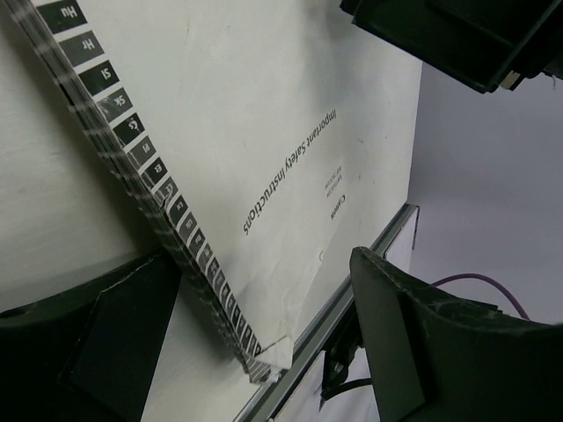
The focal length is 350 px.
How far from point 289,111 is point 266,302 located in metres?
0.12

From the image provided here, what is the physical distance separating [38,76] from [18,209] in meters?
0.04

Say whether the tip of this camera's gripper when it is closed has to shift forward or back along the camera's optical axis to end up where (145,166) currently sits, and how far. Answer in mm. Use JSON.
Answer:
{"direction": "back", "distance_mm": 37}

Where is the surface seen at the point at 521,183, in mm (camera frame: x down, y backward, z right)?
(-48, -531, 383)

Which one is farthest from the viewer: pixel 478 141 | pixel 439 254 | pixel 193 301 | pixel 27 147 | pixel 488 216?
pixel 439 254

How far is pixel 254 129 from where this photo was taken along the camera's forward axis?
7.14 inches

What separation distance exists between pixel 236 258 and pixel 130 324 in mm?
90

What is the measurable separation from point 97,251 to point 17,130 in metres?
0.05

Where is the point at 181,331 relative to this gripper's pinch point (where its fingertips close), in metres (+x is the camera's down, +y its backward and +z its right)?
(0.039, -0.016, -0.040)

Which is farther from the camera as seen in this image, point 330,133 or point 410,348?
point 330,133

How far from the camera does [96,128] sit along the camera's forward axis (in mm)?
102

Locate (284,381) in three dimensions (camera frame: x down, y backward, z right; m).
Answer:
(0.140, -0.287, 0.008)

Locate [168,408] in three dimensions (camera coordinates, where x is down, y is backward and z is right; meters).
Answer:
(0.096, -0.169, -0.052)

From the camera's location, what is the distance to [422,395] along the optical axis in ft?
0.24

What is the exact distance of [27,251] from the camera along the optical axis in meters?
0.10

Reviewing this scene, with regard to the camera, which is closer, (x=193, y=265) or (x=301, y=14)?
(x=193, y=265)

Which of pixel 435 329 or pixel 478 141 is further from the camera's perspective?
pixel 478 141

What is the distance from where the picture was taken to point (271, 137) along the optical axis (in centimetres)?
19.7

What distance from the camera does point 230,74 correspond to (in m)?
0.16

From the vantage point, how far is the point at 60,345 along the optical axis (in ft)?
0.23

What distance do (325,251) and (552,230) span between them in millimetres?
454

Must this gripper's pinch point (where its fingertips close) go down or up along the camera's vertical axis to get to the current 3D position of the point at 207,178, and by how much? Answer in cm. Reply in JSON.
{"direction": "up", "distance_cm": 3.3}

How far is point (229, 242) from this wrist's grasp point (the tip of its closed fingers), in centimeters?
3.7

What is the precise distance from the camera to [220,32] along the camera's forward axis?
148 millimetres

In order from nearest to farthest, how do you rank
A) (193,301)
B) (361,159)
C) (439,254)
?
(193,301) → (361,159) → (439,254)

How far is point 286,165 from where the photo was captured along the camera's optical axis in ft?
0.71

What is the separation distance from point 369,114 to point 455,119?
29.2 cm
